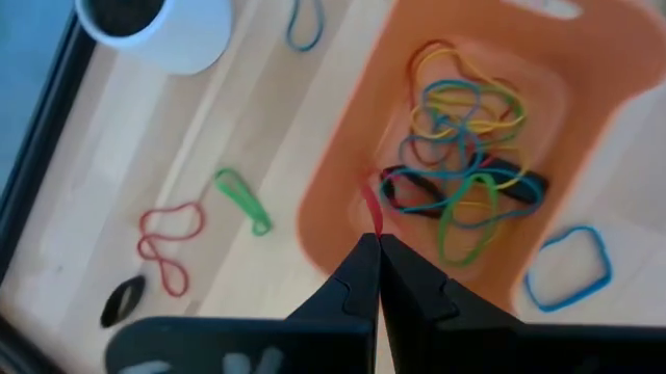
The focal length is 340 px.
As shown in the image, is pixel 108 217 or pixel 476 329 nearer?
pixel 476 329

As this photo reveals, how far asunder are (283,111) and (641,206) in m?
0.279

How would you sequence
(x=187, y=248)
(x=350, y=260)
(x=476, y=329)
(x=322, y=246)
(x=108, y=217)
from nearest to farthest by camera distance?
1. (x=476, y=329)
2. (x=350, y=260)
3. (x=322, y=246)
4. (x=187, y=248)
5. (x=108, y=217)

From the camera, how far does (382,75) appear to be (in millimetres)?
226

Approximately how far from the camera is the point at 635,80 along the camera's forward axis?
18.0 cm

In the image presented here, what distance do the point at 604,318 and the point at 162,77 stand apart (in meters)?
0.426

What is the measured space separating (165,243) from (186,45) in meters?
0.188

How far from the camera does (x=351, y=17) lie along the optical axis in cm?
28.2

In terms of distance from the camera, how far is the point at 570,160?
0.691 feet

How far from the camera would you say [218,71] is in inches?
12.43

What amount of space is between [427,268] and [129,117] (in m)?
0.365

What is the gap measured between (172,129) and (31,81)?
174 mm

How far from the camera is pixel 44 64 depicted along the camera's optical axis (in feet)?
1.156

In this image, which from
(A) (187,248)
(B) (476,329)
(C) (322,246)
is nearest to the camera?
(B) (476,329)

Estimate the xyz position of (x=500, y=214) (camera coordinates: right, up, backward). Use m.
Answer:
(0.122, -0.018, -0.249)

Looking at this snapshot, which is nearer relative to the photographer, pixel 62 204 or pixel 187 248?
pixel 187 248

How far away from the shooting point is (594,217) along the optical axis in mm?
237

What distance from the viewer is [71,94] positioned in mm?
359

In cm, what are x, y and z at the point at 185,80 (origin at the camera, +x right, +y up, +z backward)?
(-14.6, 10.7, -32.5)

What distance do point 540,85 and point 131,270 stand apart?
15.97 inches

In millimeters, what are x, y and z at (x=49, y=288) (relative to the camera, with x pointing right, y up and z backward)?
(-321, -109, -373)

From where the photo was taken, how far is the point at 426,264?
8.1 cm
